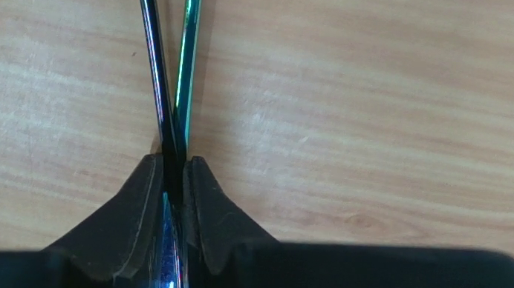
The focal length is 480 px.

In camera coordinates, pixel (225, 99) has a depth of 0.146 m.
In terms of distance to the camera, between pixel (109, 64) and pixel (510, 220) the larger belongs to pixel (510, 220).
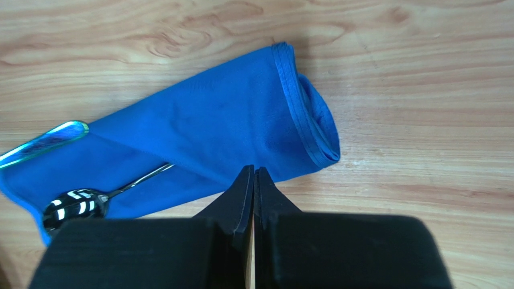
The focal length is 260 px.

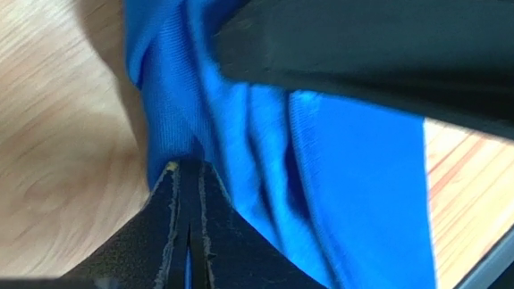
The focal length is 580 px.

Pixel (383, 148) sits 0.178 m from the camera.
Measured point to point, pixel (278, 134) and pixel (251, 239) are 0.057 m apart.
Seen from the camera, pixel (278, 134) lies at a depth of 0.150 m.
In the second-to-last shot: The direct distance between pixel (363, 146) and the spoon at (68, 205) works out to 0.231 m.
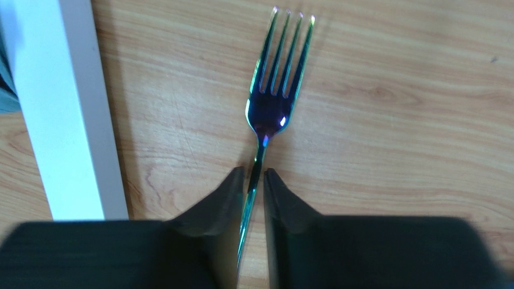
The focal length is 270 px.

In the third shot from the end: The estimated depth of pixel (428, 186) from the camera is 0.177 m.
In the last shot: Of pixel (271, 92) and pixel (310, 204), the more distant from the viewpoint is pixel (310, 204).
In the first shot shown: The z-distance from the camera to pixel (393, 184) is 0.165 m.
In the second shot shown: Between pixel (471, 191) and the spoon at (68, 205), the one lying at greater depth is the spoon at (68, 205).
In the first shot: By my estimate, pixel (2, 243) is 0.149 m from the camera.
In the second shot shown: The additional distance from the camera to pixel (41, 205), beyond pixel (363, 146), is 0.037 m.
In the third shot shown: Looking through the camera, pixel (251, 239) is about 0.097 m away.
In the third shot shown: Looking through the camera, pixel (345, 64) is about 0.112 m away.
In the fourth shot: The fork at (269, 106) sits 0.136 m from the camera.
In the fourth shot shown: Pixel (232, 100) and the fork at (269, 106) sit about 0.019 m from each other.
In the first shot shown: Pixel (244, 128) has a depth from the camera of 0.151 m.
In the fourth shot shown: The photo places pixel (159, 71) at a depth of 0.134 m.
